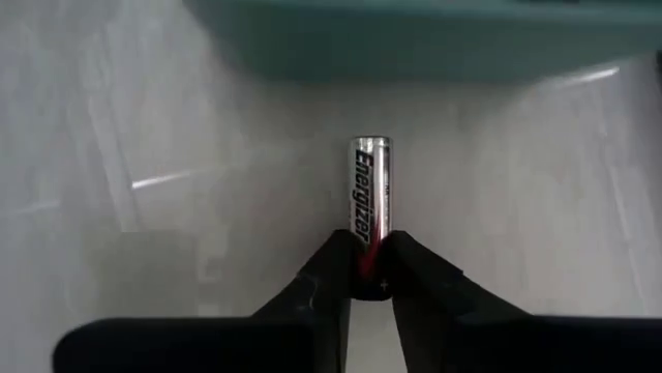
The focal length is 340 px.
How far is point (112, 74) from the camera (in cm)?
8.8
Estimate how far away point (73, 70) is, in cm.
8.7
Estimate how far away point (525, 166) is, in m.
0.105
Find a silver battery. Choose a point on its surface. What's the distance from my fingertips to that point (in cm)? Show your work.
Where the fingertips would meet: at (366, 245), depth ~ 10.9 cm
Silver battery: at (371, 202), depth ~ 8.8 cm
Ahead = object depth - fingertip depth = 8.8 - 10.9 = -2.1 cm
Right of the fingertips ~ -0.1 cm
Down from the fingertips ~ -1.5 cm
Distance = sqrt(ahead**2 + right**2 + down**2) = sqrt((-2.1)**2 + (-0.1)**2 + (-1.5)**2) = 2.6 cm
